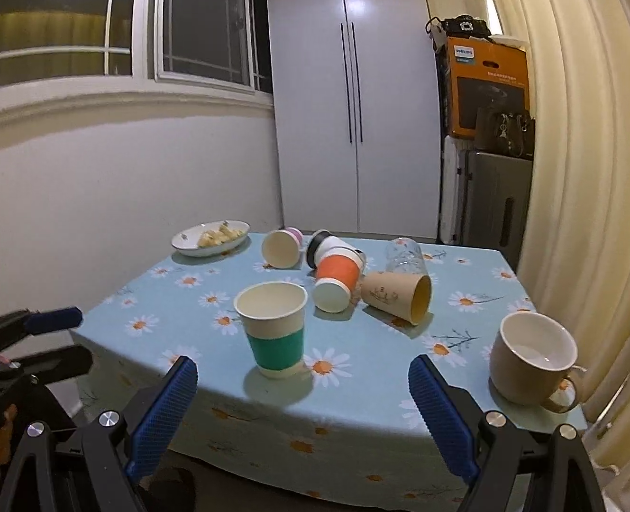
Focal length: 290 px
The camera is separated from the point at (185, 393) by 0.094m.
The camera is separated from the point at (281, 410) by 0.263m.
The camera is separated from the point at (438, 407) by 0.082m.
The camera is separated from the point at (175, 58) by 0.907m.
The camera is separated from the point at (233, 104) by 1.313m.
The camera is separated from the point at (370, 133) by 1.596m.
